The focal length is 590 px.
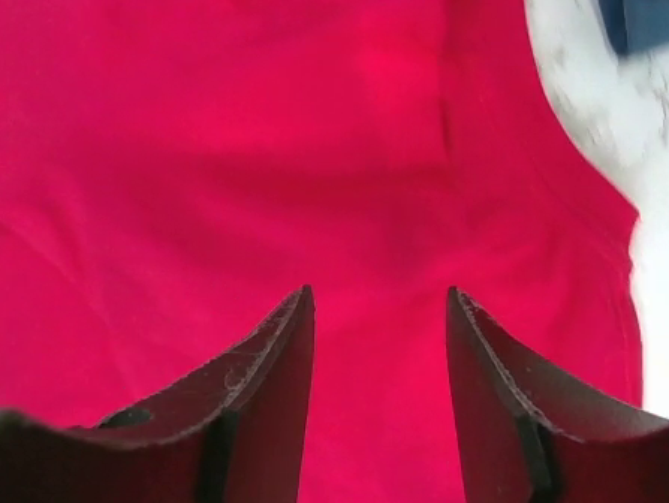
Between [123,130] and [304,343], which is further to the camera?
[123,130]

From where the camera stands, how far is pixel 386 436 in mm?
261

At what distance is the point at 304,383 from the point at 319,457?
0.498 ft

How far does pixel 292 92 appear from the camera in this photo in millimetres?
250

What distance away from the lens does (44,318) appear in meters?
0.268

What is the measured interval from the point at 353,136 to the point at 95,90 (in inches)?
4.45

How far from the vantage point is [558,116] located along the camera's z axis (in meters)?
0.244

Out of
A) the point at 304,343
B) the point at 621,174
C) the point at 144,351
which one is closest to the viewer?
the point at 304,343

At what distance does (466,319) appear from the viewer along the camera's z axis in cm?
12.0

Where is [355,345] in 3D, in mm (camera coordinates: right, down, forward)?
(10, 41, 258)

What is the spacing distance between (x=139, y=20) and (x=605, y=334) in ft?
0.798

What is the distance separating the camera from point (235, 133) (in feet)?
0.833

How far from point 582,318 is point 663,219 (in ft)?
0.185

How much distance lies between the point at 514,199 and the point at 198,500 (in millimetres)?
212

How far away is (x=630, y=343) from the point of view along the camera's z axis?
24.8 cm

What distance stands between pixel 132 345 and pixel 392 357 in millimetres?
114

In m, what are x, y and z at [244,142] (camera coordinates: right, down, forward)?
(-0.038, -0.047, 0.254)

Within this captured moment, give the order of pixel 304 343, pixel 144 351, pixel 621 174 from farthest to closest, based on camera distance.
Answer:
pixel 144 351 > pixel 621 174 > pixel 304 343

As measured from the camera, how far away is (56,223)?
0.862 feet

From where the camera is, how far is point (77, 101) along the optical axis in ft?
0.845

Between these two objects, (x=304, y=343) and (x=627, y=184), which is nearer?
(x=304, y=343)

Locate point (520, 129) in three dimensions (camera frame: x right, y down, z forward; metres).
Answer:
(0.080, -0.053, 0.244)
